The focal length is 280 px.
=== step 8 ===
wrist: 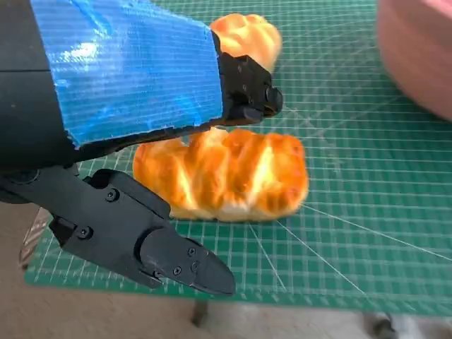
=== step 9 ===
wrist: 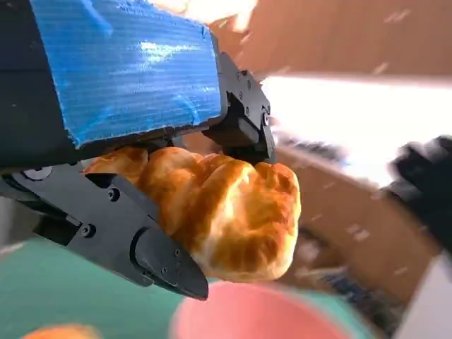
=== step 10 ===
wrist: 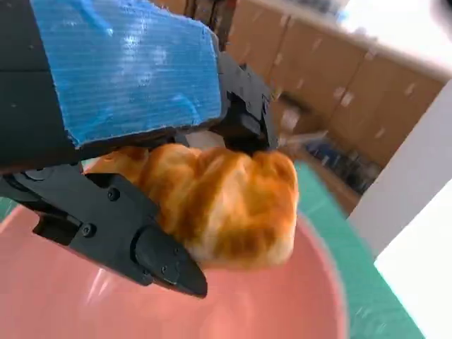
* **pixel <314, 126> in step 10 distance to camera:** 1.756 m.
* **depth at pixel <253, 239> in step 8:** 0.179 m.
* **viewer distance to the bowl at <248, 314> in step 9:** 0.340 m.
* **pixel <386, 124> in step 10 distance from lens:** 1.480 m.
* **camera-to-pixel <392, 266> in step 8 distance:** 0.165 m.
